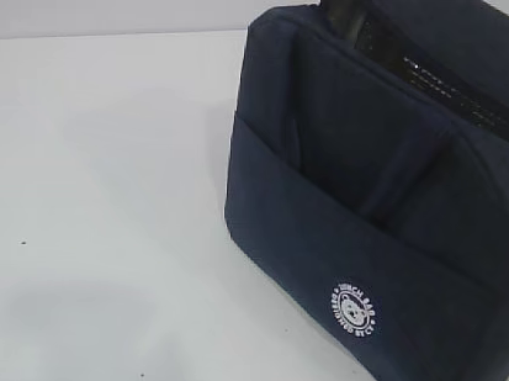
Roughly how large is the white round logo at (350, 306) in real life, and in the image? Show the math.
Physical size ≈ 3.5 cm
Edge pixels: (338, 285), (367, 334)
Size in pixels = √((367 − 338)² + (334 − 285)²) = 57 px
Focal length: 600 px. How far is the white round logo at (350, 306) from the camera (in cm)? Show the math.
Depth = focal length × physical size / size in pixels = 600 × 3.5 / 57 = 36.8 cm
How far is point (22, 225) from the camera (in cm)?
48.4
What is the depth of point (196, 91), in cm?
59.9
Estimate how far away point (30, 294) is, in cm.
43.8
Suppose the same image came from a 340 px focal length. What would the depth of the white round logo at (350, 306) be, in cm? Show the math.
Depth = focal length × physical size / size in pixels = 340 × 3.5 / 57 = 20.9 cm
